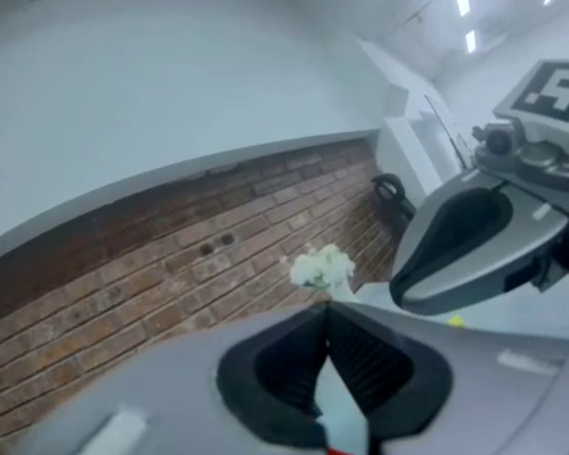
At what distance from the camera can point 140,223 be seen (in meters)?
0.533

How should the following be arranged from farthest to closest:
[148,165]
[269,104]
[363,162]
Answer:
[363,162] > [269,104] > [148,165]

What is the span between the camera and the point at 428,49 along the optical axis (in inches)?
88.40

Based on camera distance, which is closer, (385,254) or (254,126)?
(254,126)

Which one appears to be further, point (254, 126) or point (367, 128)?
point (367, 128)

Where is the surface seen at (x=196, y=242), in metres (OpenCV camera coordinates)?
(-0.274, 0.050, 0.595)

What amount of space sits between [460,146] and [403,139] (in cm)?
156.6

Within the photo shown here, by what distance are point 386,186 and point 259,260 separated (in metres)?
0.744

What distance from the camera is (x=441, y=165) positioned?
69.18 inches

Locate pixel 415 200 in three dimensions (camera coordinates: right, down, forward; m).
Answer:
(0.883, -0.171, 1.112)

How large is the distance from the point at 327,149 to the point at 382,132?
0.498m

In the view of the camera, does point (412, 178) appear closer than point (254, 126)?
No

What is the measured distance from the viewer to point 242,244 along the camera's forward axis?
0.657m

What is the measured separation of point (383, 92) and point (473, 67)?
16.206ft

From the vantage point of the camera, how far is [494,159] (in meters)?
0.079

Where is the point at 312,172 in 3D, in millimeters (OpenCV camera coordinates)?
(124, -255, 860)

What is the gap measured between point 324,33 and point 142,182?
1.631 metres

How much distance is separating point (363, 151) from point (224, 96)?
2.869 feet

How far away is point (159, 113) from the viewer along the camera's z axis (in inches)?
19.40

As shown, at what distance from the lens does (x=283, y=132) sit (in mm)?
689

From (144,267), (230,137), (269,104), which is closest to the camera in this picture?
(144,267)

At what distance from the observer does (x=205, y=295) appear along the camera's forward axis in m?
0.575

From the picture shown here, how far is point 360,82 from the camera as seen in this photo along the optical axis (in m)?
1.044
